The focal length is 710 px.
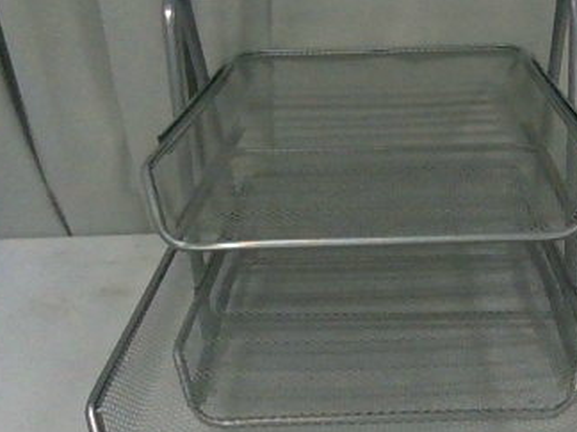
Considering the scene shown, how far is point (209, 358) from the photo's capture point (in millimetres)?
545

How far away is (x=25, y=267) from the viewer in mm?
733

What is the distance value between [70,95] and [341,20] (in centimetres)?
26.3

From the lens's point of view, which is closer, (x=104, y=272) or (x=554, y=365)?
(x=554, y=365)

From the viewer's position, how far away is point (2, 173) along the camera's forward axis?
29.36 inches

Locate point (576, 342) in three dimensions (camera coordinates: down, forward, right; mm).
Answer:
(75, 400, 171)

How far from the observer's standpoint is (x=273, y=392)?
1.704 feet

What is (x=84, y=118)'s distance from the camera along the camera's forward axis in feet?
2.359

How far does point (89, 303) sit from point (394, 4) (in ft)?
1.260

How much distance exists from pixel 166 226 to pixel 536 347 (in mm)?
309

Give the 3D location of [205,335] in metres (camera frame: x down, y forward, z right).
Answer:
(0.090, 0.534, -0.061)

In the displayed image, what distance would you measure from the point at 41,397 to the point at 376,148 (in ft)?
1.248

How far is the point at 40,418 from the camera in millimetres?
521

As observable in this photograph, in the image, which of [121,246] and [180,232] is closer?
[180,232]

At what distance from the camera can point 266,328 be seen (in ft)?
1.957

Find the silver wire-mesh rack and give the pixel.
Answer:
(374, 237)

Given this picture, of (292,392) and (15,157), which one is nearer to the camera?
(292,392)

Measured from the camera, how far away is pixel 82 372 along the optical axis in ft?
1.864
